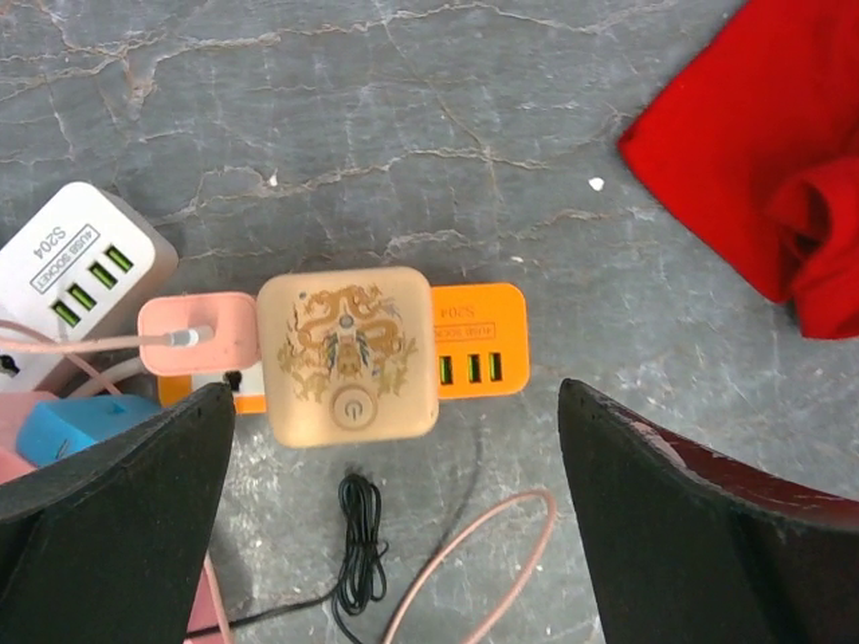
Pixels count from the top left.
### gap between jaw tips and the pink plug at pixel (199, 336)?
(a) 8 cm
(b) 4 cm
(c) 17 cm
a

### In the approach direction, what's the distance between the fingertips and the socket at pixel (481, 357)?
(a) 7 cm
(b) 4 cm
a

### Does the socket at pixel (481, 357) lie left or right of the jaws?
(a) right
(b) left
a

